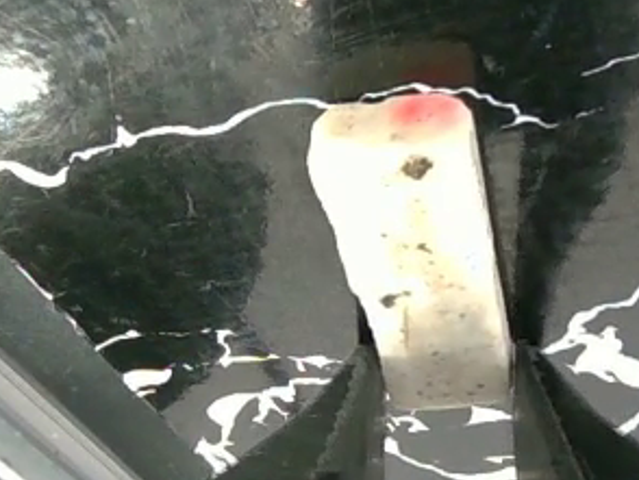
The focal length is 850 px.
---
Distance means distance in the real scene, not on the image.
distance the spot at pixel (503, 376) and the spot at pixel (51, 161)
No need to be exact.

76 millimeters

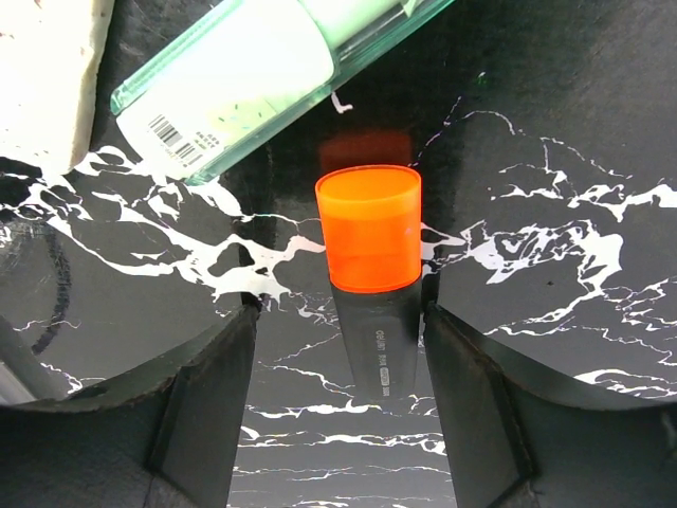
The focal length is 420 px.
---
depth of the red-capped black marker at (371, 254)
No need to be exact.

107 millimeters

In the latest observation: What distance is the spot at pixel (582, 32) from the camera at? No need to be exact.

88 millimeters

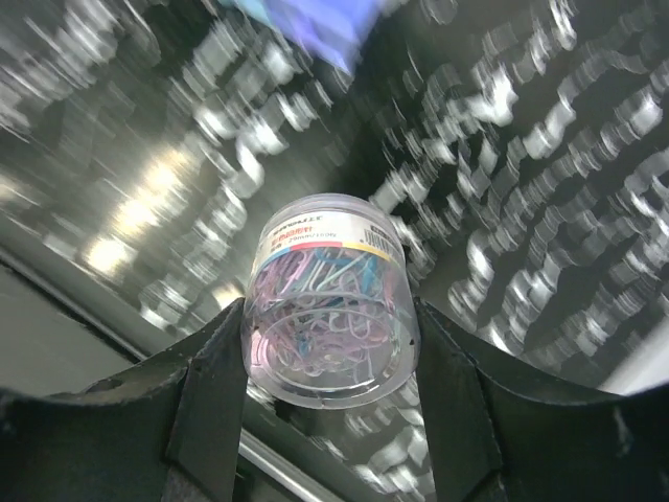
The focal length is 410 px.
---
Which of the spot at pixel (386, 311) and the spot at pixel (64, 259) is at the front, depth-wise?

the spot at pixel (386, 311)

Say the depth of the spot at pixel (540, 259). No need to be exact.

367 millimeters

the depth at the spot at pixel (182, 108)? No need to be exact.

359 millimeters

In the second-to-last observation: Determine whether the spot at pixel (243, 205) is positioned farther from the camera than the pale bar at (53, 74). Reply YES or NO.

YES

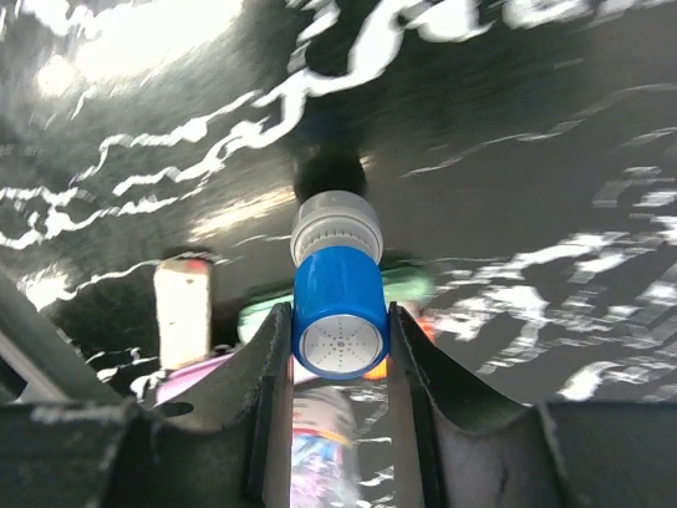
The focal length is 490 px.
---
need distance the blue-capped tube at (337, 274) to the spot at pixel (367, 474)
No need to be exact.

216 millimeters

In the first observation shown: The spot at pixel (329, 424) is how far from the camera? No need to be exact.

105 millimeters

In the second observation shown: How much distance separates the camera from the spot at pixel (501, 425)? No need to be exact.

77 millimeters

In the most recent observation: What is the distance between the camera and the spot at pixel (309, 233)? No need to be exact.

160 millimeters

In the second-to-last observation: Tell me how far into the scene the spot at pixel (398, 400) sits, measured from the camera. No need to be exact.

388 millimeters

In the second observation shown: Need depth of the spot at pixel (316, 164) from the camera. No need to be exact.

110 millimeters

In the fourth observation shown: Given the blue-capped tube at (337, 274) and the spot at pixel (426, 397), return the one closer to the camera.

the spot at pixel (426, 397)

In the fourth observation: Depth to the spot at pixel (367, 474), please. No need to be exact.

305 millimeters

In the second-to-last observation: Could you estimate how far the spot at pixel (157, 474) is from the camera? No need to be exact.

65 millimeters

